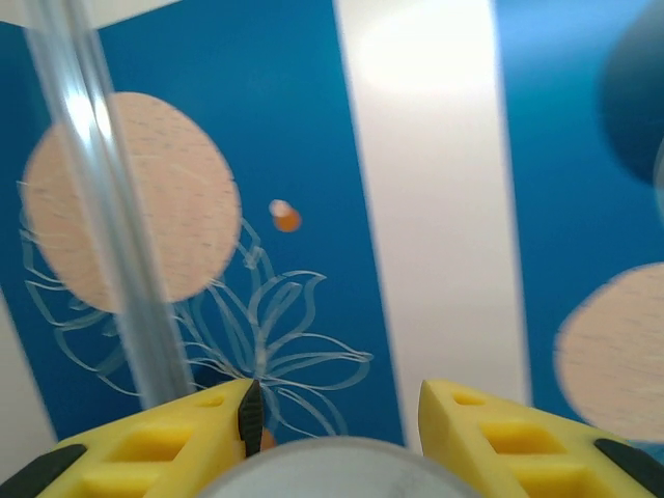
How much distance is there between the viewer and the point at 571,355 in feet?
1.206

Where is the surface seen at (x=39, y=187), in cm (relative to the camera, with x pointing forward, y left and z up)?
(37.7, 27.3, 5.7)

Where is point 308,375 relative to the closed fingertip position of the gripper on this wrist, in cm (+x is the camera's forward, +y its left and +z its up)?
(35.4, 2.8, -10.4)

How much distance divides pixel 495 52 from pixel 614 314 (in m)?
0.245

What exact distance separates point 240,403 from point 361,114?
327mm

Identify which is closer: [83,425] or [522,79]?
[522,79]

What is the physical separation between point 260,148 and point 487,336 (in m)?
0.282

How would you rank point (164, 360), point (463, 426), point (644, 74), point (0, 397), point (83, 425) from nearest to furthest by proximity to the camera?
point (463, 426)
point (644, 74)
point (0, 397)
point (83, 425)
point (164, 360)

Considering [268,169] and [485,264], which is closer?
[485,264]

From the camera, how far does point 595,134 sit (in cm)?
32.1

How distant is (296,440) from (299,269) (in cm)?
20.9

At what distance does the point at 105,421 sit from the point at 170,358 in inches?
3.52

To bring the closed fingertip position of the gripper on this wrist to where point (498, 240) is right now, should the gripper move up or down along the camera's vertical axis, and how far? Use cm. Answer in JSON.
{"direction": "up", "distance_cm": 4.2}

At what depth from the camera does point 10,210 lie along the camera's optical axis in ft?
1.148

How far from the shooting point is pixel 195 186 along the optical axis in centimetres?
42.7

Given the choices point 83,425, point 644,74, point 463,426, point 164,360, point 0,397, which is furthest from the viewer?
point 164,360

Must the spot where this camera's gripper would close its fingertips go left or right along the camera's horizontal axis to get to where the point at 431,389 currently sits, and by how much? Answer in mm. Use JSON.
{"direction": "right", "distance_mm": 19}

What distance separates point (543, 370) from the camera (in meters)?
0.378

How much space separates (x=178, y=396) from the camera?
18.99 inches

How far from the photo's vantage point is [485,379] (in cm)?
39.5

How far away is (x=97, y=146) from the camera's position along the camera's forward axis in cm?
41.8

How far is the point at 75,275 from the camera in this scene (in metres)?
0.401

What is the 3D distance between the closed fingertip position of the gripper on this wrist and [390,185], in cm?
30.0

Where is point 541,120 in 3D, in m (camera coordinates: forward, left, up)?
(0.329, -0.169, 0.104)

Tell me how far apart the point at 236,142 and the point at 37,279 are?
0.220 meters

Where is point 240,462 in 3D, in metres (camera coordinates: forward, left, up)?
(0.078, 0.018, -0.041)

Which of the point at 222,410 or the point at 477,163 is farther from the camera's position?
the point at 477,163
